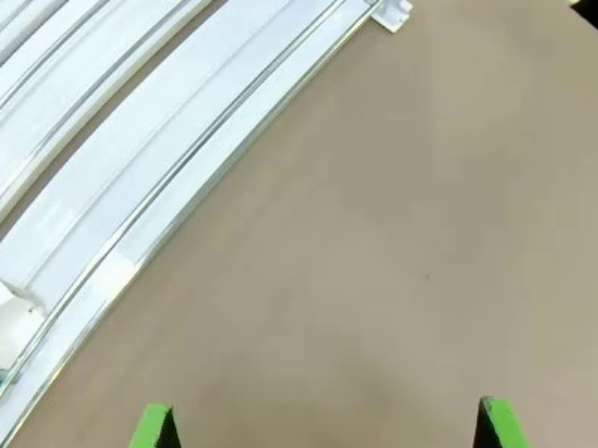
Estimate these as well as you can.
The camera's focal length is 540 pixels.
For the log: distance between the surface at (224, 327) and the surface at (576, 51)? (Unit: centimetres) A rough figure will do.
28 centimetres
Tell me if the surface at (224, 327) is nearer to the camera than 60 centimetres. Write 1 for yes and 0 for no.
1
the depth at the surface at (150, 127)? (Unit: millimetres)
266 millimetres
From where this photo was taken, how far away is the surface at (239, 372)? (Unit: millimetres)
250 millimetres
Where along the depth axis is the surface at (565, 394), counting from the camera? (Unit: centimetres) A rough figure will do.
26 centimetres
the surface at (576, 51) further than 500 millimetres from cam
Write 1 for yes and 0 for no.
0
